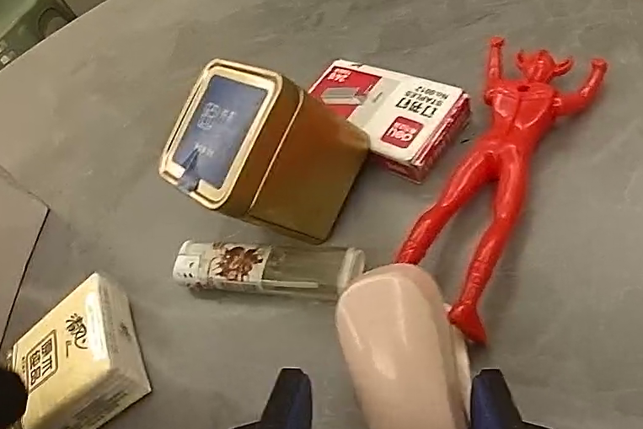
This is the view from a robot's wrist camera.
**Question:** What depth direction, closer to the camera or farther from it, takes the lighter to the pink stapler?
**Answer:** Closer

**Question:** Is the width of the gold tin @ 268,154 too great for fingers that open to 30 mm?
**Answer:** Yes

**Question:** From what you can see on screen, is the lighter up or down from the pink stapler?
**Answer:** Up

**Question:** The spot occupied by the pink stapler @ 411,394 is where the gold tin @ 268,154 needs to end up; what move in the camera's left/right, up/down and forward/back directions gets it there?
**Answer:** Right by 42 mm, down by 62 mm and back by 40 mm

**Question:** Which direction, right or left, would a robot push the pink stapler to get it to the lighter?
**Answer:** Left

